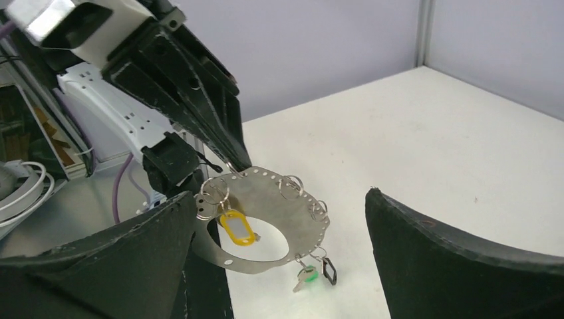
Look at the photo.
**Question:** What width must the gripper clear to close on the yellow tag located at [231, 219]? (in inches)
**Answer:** about 0.8 inches

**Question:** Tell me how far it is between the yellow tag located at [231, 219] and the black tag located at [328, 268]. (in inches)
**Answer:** about 8.5 inches

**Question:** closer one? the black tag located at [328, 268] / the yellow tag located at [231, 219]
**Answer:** the yellow tag

